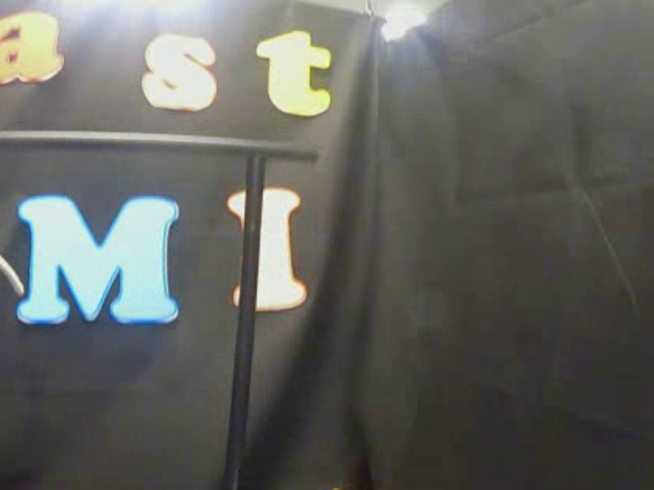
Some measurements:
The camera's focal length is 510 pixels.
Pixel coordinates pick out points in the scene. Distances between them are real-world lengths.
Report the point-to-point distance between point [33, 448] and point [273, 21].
1288 mm
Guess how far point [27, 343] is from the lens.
860 mm
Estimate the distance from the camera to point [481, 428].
767 mm
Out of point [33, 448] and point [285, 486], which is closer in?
point [33, 448]
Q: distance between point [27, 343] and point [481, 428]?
892 mm
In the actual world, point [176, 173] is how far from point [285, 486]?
866 mm
